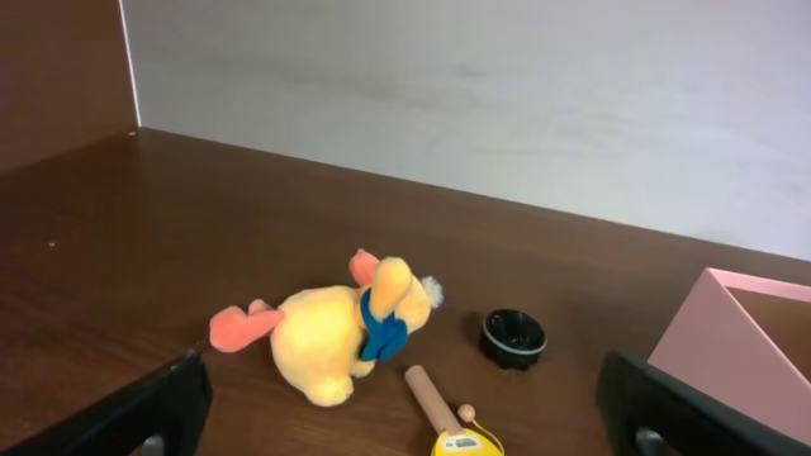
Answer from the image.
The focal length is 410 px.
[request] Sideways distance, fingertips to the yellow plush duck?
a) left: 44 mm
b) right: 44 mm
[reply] a)
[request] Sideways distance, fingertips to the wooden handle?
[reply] Right: 18 mm
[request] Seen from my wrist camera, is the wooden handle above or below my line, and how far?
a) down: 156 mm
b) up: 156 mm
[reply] a)
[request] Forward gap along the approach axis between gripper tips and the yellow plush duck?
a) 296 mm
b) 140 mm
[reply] b)
